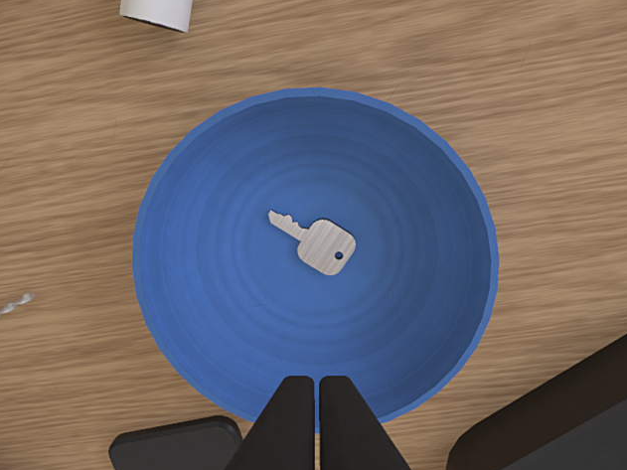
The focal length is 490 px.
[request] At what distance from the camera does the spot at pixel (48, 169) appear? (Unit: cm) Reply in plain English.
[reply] Approximately 22.8 cm.
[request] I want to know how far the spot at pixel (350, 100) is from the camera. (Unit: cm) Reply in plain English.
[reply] Approximately 17.2 cm.
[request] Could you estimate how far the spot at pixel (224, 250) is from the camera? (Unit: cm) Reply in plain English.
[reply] Estimated at 22.6 cm.
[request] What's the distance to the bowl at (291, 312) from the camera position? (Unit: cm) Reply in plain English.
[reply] About 23.6 cm from the camera.
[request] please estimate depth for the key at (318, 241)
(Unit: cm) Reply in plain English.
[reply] The key at (318, 241) sits about 22.2 cm away.
